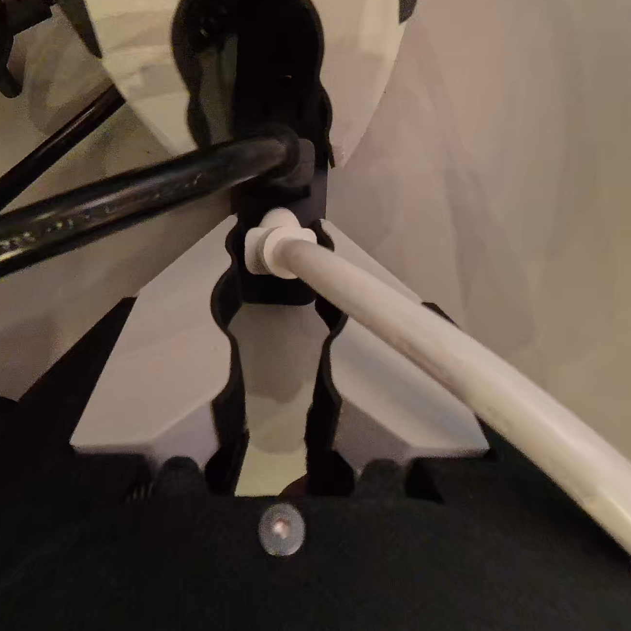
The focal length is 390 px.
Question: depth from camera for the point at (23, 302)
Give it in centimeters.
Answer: The point at (23, 302) sits about 17.1 cm away.

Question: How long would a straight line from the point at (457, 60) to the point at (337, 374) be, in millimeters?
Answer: I'd say 166 mm.

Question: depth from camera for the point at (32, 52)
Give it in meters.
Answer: About 0.152 m.

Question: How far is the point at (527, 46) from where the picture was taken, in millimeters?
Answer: Depth: 169 mm.

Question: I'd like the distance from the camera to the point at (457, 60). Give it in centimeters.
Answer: Depth: 16.8 cm.

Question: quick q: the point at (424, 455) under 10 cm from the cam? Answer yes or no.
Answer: Yes.

